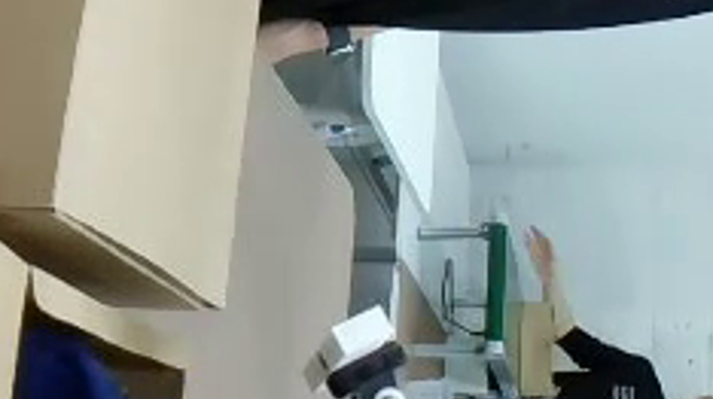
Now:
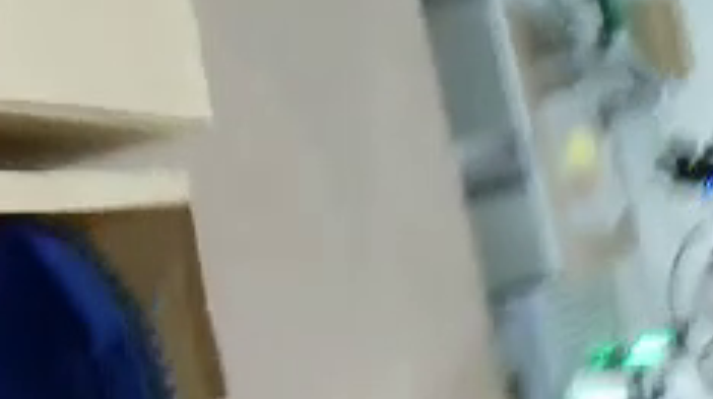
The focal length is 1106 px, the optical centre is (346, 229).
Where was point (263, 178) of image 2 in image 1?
[200, 372]
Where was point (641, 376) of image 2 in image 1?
out of view
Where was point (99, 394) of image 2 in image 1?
out of view
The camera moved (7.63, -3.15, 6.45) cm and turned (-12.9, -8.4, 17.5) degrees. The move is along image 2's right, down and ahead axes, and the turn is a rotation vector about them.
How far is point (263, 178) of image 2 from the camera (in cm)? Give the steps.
Same point in image 1: (200, 372)
Lens distortion: small
With the camera's turn undone = (200, 372) rotated by (12.9, 8.4, -17.5) degrees = (373, 137)
Disparity in x = 373 - 263 = 110 px
Pixels from centre = 373 - 346 = 27 px
Depth = (focal length × move right - pixels from centre × move ahead) / disparity = (1106 × 7.63 - 27 × 6.45) / 110 = (8438.78 - 174.15) / 110 = 8264.63 / 110 = 75.1 cm
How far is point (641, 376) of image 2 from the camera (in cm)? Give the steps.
Same point in image 1: out of view, so can't triangulate
Depth ≈ 221.4 cm
